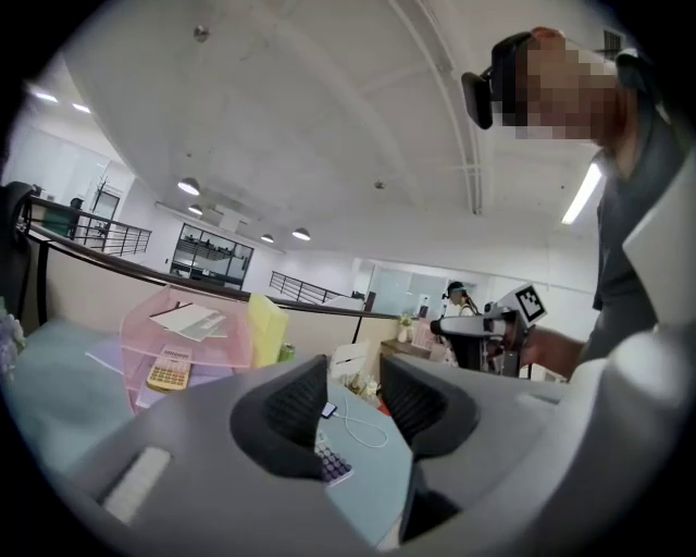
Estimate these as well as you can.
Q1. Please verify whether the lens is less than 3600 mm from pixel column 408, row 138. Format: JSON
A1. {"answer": true}

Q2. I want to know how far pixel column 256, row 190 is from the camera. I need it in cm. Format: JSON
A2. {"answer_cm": 436.7}

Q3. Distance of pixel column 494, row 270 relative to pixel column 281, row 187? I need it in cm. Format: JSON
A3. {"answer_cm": 552.1}

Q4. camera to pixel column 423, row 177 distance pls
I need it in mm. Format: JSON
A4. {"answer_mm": 2790}

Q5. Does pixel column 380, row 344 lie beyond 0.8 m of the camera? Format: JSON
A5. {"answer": true}

